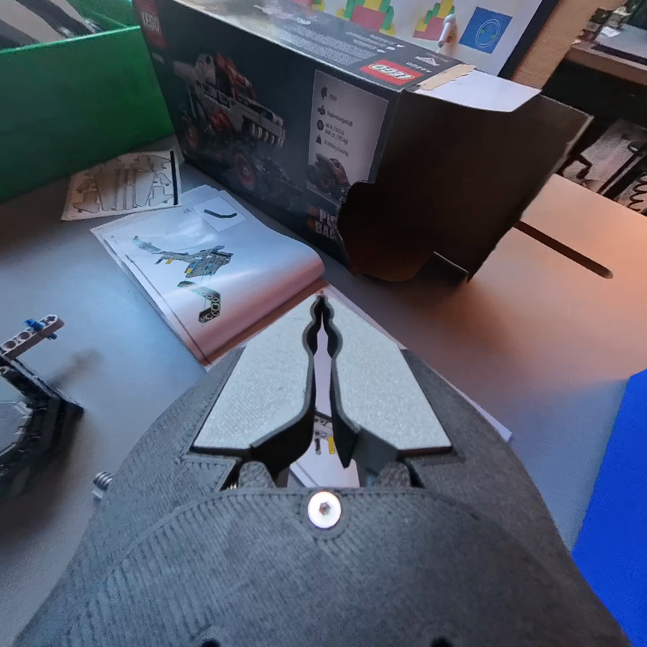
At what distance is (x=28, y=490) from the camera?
15.0 cm

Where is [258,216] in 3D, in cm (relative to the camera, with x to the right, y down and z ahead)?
(-7.1, -11.7, 29.6)

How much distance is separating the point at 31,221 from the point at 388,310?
0.35m

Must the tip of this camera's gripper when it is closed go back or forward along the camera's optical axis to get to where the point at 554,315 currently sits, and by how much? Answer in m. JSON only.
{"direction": "forward", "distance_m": 0.108}

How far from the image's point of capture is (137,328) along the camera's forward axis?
0.21 meters

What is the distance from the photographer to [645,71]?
2.930ft

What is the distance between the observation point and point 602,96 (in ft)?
3.44

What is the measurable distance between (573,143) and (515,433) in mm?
195

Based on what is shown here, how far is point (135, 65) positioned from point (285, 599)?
0.44 metres

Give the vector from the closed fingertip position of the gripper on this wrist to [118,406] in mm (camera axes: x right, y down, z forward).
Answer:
(-138, 70, 31)

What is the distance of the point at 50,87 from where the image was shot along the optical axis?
0.802 feet

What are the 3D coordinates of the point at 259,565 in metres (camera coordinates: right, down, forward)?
(-0.010, 0.038, 0.043)

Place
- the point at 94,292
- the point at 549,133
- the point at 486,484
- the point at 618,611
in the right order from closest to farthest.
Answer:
1. the point at 486,484
2. the point at 618,611
3. the point at 549,133
4. the point at 94,292

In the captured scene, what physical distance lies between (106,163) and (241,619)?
43.7cm

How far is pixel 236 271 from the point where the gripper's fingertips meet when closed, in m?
0.10

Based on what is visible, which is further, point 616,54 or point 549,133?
point 616,54

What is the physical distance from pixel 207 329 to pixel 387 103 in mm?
181

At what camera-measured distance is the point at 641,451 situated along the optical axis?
170mm

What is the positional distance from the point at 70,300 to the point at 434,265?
0.33m

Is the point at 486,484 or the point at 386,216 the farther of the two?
the point at 386,216

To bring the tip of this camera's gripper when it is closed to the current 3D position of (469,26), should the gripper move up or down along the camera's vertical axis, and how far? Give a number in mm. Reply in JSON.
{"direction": "up", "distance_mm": 239}

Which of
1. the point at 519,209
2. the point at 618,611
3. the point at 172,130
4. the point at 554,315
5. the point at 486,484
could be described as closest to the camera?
the point at 486,484

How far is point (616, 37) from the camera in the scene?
3.548 ft

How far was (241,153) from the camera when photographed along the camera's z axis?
0.26 metres

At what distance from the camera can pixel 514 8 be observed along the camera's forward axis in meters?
0.22

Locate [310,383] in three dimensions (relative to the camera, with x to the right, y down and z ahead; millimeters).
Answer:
(-4, 18, 82)
